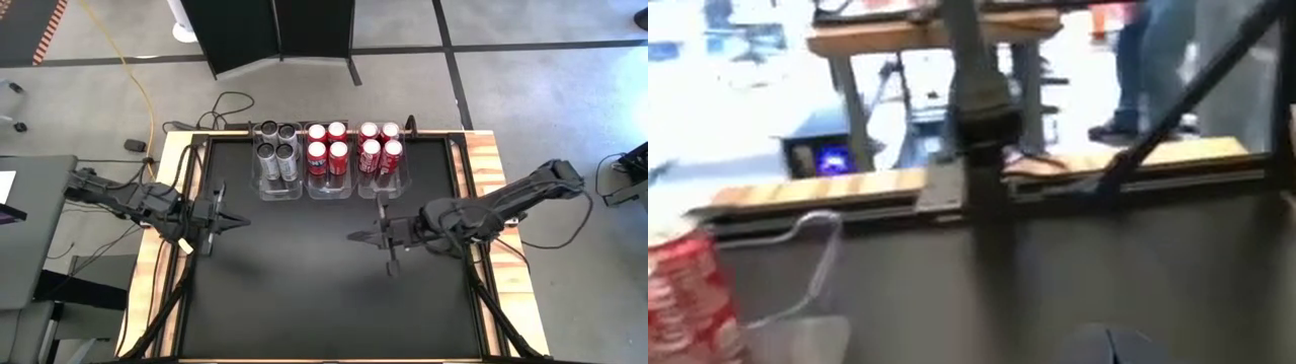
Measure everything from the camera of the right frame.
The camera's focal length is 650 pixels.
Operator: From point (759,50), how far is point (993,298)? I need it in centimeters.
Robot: 384.5cm
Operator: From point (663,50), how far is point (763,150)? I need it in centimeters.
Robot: 104.6cm
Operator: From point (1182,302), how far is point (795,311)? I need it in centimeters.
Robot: 38.3cm
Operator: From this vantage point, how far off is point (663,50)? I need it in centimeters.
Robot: 420.3cm
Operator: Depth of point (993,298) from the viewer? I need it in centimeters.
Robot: 64.4cm
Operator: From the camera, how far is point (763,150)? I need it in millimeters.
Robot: 3733mm
